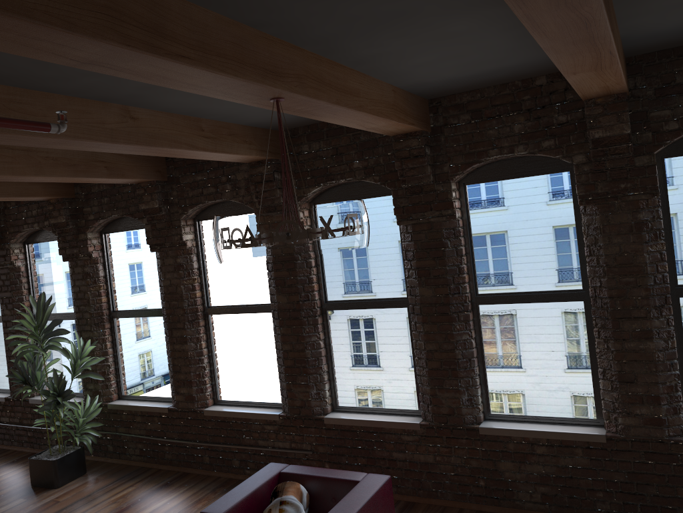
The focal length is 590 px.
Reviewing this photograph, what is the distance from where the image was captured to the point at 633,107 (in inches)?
163

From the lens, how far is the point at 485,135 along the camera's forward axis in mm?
4640

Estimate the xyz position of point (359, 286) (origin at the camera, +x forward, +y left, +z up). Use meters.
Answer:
(5.49, -0.17, -0.54)

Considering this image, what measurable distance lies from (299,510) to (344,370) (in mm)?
1722

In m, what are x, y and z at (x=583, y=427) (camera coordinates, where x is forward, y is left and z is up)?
(4.56, -1.87, -1.53)

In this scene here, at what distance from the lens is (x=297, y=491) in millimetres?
4256

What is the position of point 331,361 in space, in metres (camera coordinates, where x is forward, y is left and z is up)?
(5.64, 0.09, -1.26)

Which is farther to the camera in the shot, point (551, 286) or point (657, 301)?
point (551, 286)

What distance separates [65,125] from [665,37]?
140 inches

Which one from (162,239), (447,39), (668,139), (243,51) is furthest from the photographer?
(162,239)

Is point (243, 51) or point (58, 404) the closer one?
point (243, 51)

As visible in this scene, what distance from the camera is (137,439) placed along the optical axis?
671cm

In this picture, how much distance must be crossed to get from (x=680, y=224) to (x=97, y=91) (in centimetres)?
404

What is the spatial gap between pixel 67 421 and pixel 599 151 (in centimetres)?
672

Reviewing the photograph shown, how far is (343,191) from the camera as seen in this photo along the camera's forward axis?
5477mm

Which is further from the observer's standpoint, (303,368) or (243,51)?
(303,368)

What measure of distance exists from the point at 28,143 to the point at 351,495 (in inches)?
121

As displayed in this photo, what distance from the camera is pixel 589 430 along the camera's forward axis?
14.7 feet

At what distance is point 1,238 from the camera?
7618 millimetres

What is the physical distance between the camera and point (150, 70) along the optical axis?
7.66 feet

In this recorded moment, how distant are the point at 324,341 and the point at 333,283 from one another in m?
0.56

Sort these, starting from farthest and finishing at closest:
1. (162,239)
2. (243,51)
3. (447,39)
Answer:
(162,239), (447,39), (243,51)

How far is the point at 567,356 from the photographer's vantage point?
464 centimetres
